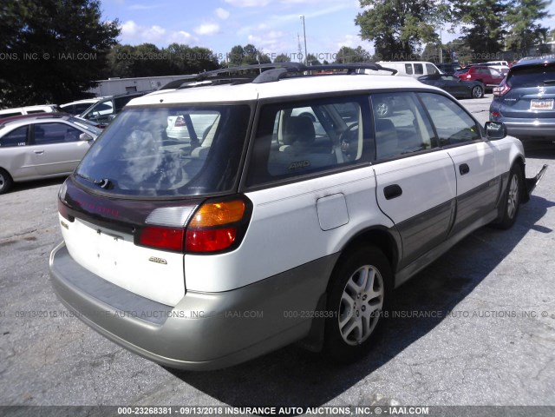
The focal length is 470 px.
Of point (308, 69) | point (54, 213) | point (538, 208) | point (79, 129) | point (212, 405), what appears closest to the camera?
point (212, 405)

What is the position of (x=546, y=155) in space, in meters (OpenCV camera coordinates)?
(5.13, -1.02, 9.00)

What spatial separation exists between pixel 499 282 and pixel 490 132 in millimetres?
1528

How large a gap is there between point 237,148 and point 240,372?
4.85 ft

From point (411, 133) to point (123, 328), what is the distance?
2.46 metres

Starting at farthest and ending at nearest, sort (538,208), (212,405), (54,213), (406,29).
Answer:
(406,29) > (54,213) > (538,208) > (212,405)

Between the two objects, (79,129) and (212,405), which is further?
(79,129)

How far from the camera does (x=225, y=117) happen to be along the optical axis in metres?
2.51

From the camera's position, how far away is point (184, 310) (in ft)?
7.43

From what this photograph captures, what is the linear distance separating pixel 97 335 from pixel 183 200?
1.75 meters

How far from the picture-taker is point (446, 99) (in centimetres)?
426

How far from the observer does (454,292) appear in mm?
3920

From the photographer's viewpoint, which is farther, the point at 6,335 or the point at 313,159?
the point at 6,335

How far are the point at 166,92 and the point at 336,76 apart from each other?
118 cm

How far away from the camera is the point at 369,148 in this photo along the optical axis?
313 centimetres

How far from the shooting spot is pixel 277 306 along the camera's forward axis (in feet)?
7.95

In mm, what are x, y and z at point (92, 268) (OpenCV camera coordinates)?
(-1131, 363, 2885)

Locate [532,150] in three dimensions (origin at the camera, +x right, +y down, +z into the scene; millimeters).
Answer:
(5185, -1171, 9586)

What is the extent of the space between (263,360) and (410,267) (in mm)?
1257

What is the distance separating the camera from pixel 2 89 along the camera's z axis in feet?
87.4

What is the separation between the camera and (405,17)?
44156mm

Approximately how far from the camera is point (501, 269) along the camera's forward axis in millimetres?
4277

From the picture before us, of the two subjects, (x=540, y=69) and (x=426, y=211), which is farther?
(x=540, y=69)
